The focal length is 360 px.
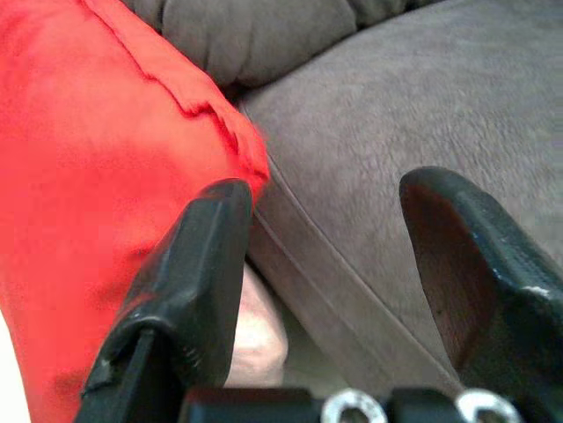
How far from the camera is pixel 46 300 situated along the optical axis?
0.172 meters

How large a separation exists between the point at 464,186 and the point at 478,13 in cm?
30.1

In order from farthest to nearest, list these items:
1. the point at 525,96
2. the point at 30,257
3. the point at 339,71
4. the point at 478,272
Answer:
1. the point at 339,71
2. the point at 525,96
3. the point at 30,257
4. the point at 478,272

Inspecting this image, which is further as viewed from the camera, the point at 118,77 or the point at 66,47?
the point at 66,47

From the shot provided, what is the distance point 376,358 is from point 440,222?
0.177 m

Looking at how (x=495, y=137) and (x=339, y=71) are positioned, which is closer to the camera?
(x=495, y=137)

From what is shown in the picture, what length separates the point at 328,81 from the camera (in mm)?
259

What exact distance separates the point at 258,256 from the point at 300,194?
83mm

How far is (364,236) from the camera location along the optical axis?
0.207 m

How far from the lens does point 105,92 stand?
19.6cm

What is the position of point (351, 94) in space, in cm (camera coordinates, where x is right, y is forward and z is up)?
(4.8, 24.6, 7.7)

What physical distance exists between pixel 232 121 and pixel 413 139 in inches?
4.37

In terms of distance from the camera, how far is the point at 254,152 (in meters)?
0.158

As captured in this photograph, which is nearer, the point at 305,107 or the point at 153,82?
the point at 153,82

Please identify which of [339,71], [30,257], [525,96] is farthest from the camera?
[339,71]

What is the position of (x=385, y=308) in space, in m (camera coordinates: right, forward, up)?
(0.059, 0.204, -0.058)

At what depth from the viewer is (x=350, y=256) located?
0.215m

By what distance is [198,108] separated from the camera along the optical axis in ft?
0.550

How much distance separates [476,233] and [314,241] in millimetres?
172

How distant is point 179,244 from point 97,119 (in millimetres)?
153

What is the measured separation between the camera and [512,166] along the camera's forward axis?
0.185m

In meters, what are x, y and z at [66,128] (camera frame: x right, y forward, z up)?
(-0.115, 0.191, 0.042)

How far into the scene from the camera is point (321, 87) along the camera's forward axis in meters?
0.257
